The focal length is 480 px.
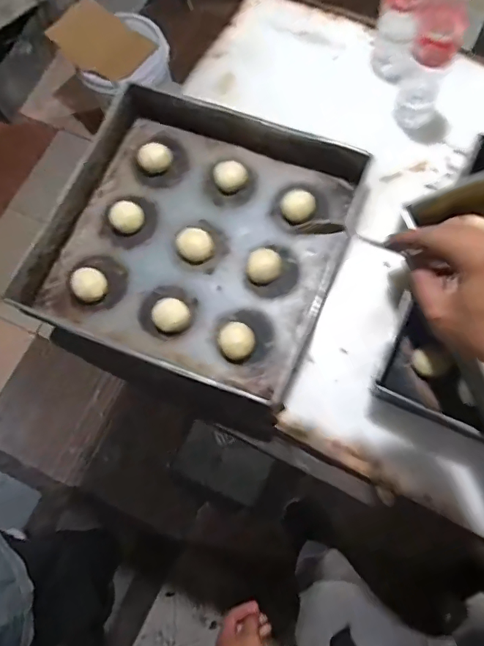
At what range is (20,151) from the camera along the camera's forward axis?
212.3 centimetres

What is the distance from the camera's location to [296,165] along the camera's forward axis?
780 millimetres

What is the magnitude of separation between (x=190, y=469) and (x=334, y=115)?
3.829 feet

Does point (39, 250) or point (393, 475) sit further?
point (39, 250)

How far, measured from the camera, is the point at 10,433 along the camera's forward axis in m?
1.699

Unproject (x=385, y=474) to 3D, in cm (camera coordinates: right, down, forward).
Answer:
(19.2, 20.2, 62.3)

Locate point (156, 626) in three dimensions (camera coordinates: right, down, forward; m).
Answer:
(-0.262, 0.933, 1.446)

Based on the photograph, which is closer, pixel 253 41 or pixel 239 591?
pixel 253 41

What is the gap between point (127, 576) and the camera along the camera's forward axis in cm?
152.3

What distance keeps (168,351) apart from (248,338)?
0.383ft

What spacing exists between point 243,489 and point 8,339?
0.998 metres

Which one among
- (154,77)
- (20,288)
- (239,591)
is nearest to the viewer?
(20,288)

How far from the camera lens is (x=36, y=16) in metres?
2.028

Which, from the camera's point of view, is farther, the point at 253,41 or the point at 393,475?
the point at 253,41

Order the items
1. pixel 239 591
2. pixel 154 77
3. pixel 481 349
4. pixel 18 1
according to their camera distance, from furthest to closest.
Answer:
pixel 18 1 > pixel 154 77 > pixel 239 591 > pixel 481 349

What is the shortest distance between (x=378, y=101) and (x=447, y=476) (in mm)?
623

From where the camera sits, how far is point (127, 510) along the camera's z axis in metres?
1.560

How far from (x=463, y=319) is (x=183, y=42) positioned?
211.4 centimetres

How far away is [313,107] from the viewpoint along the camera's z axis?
0.860m

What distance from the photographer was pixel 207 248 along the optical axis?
73.9cm

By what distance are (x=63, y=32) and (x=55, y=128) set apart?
556mm

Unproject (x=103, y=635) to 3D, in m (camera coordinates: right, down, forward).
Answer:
(-0.427, 0.968, 1.465)

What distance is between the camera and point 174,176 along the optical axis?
2.629 ft
